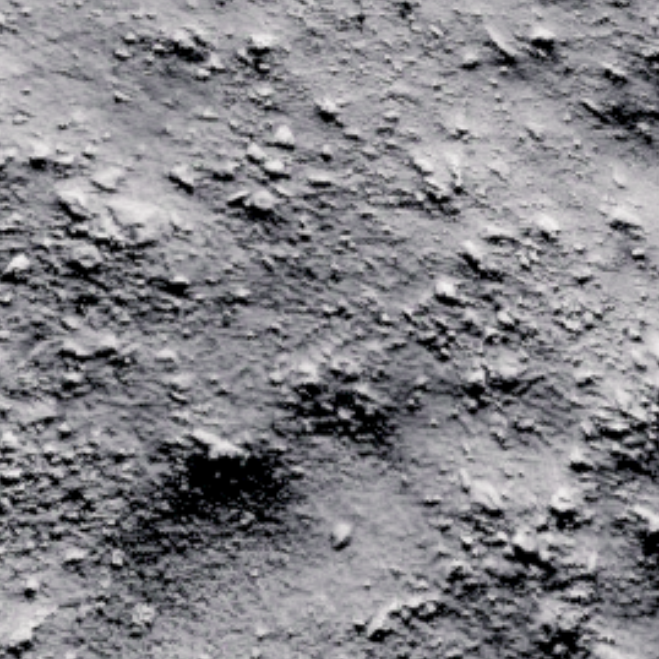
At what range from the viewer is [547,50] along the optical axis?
3.22 meters

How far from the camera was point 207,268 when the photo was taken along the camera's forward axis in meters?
2.33

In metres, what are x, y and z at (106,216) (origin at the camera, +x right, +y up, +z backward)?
(-0.63, 0.34, -2.30)

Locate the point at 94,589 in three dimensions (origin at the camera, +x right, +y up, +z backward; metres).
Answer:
(-0.51, -0.55, -1.96)

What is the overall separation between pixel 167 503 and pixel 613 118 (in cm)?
233

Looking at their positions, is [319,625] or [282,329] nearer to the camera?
[319,625]

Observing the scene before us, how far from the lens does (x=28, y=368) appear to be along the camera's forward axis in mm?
2093

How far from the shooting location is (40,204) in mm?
2259

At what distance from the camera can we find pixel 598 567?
91.1 inches

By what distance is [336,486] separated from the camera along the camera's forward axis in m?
2.20

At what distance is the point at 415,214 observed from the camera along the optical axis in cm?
262

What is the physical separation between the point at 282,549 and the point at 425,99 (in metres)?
1.67

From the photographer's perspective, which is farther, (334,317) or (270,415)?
(334,317)

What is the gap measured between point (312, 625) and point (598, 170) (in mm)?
1961

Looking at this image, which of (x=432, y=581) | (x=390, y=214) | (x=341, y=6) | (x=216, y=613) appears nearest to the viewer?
(x=216, y=613)

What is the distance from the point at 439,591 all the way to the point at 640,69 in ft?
8.17

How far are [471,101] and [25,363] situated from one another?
183cm

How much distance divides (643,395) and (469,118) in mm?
1186

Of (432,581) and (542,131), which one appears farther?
(542,131)

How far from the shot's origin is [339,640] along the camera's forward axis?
206 centimetres

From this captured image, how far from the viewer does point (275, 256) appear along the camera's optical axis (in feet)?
7.89

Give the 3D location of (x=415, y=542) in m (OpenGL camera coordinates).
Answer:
(0.24, -0.54, -2.20)

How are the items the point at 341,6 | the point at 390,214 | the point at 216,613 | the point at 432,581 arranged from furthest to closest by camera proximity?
1. the point at 341,6
2. the point at 390,214
3. the point at 432,581
4. the point at 216,613
